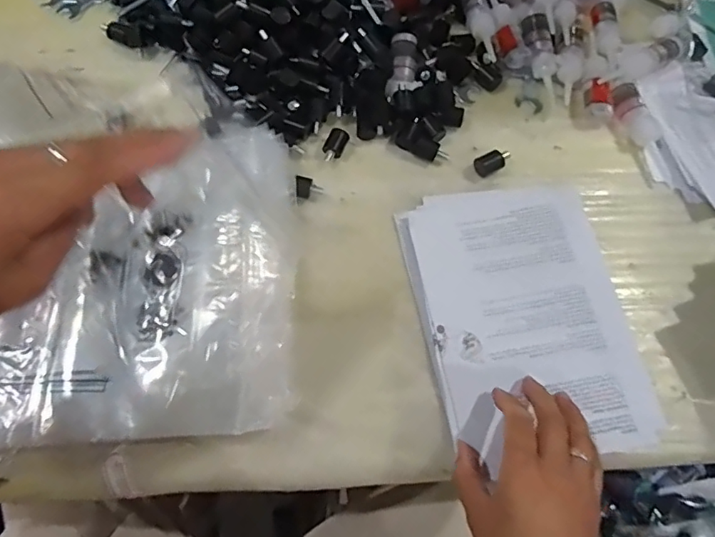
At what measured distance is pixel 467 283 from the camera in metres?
0.460

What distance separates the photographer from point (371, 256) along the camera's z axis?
464 mm

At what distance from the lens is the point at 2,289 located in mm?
232

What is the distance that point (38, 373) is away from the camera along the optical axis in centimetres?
41.5

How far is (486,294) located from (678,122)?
27.5 centimetres

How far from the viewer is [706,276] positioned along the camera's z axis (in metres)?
0.482

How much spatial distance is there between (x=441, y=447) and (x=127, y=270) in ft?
0.950

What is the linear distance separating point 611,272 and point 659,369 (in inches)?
3.36

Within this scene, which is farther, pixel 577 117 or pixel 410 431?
pixel 577 117

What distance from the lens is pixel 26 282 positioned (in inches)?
9.43

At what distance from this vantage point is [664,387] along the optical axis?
447 millimetres

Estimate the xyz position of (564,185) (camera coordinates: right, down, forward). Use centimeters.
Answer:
(19.8, -8.1, 50.2)

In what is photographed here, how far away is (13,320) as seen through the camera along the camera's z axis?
42.3 centimetres

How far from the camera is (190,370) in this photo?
0.412 meters

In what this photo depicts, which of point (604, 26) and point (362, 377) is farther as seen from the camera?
point (604, 26)

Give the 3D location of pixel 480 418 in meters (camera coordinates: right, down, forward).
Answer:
(0.094, 0.114, 0.428)

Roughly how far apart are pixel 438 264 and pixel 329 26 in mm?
259

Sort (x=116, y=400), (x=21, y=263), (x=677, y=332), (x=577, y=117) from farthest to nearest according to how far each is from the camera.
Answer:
(x=577, y=117)
(x=677, y=332)
(x=116, y=400)
(x=21, y=263)

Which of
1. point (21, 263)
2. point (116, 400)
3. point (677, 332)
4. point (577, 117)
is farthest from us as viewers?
point (577, 117)

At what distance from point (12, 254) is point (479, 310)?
34.3 centimetres

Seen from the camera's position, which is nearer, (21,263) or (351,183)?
(21,263)

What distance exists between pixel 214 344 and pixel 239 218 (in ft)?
0.344

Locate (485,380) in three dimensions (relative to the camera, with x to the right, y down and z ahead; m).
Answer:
(0.101, 0.087, 0.436)
